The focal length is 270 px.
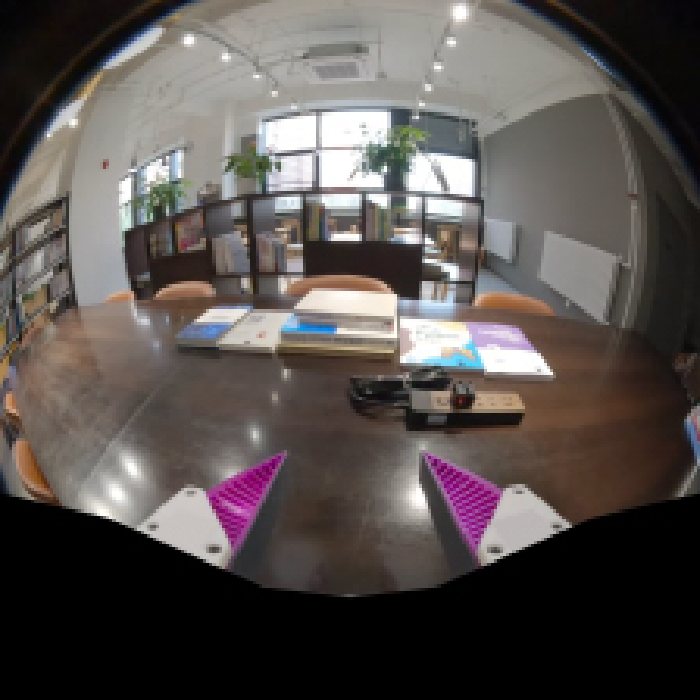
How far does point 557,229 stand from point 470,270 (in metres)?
2.373

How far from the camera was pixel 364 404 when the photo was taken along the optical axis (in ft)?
1.567

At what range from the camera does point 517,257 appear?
12.838 ft

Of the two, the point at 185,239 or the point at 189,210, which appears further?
the point at 185,239

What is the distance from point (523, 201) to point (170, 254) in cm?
498.7

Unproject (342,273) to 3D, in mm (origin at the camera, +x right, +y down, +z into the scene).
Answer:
(-55, -500, 1763)

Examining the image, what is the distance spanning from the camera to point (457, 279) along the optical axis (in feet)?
5.630

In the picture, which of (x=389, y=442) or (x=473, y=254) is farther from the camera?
(x=473, y=254)

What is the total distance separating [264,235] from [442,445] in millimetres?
1909

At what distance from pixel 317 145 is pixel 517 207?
14.833ft

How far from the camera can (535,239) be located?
3.206 meters

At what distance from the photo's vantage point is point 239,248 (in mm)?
1906

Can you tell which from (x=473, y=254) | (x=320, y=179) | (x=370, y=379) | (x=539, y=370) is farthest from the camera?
(x=320, y=179)

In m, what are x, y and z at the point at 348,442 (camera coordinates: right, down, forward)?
(-0.003, 0.143, 0.405)

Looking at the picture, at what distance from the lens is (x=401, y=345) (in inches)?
25.40

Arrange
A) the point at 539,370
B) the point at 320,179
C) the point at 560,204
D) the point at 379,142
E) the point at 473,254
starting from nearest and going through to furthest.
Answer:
the point at 539,370 → the point at 379,142 → the point at 473,254 → the point at 560,204 → the point at 320,179

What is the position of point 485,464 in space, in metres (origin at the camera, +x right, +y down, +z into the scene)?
(0.205, 0.174, 0.352)

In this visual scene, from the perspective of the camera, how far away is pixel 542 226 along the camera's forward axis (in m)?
2.969

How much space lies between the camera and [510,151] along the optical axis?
330.9cm

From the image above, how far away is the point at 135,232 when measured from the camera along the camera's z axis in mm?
2036

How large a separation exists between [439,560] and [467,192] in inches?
267.95

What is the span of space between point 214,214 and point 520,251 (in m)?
4.483

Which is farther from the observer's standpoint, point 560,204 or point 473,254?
point 560,204
